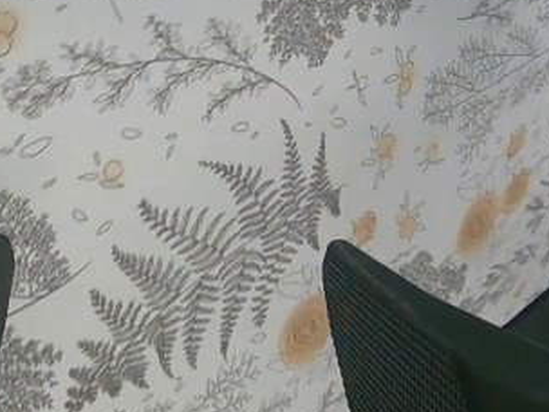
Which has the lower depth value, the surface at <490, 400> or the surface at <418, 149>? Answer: The surface at <490, 400>.
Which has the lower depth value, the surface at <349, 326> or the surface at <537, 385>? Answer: The surface at <537, 385>.
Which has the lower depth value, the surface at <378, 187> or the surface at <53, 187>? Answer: The surface at <53, 187>.
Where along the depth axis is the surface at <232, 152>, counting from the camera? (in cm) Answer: 27.8 centimetres.
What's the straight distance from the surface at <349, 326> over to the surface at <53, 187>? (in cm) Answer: 12.9 centimetres.
